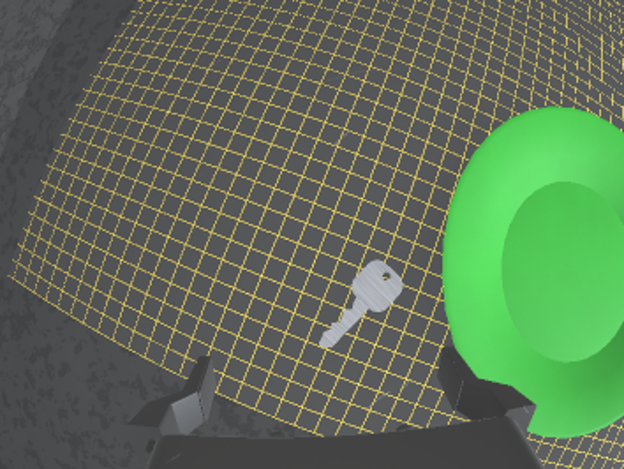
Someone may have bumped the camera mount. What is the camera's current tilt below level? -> 82°.
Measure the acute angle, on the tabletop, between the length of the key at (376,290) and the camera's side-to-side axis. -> 46°.
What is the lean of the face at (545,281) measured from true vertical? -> 90°.
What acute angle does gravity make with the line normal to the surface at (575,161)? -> 24°.
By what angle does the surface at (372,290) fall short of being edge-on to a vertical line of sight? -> 90°.
